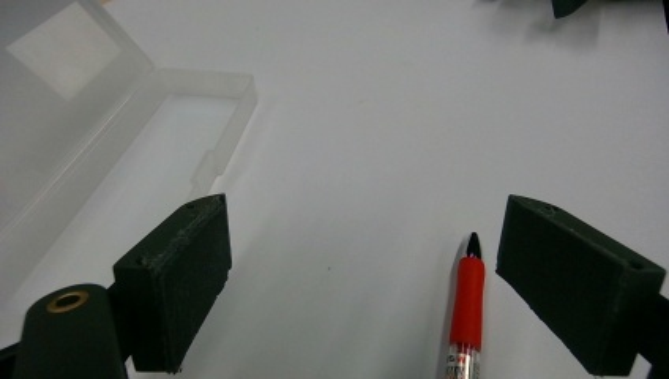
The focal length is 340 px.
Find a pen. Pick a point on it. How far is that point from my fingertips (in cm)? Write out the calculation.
Where the fingertips would meet: at (363, 212), depth ≈ 11.4 cm
Pen: at (463, 360), depth ≈ 12.6 cm
Ahead = object depth − fingertip depth = 12.6 − 11.4 = 1.2 cm
Right of the fingertips ≈ 3.8 cm
Down from the fingertips ≈ 5.6 cm
Distance = √(ahead² + right² + down²) = √(1.2² + 3.8² + 5.6²) = 6.9 cm
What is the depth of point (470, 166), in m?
0.202
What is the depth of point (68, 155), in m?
0.213
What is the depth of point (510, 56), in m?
0.279
